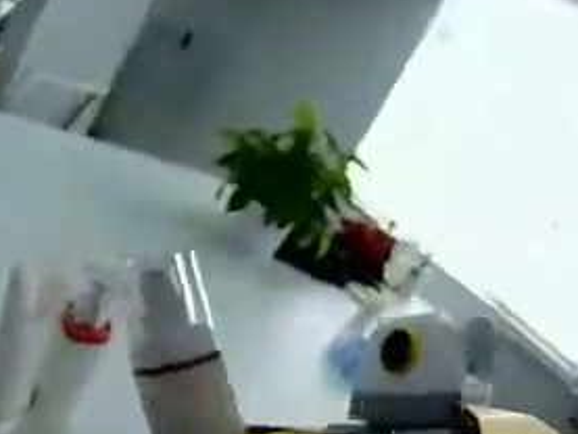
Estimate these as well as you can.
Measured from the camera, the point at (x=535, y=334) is 1.92 m away.
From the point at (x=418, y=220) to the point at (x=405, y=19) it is 1.22 m.
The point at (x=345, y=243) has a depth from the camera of 1.48 m.
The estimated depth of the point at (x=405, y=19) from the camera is 2.47 m.
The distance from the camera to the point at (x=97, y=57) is 2.58 m.
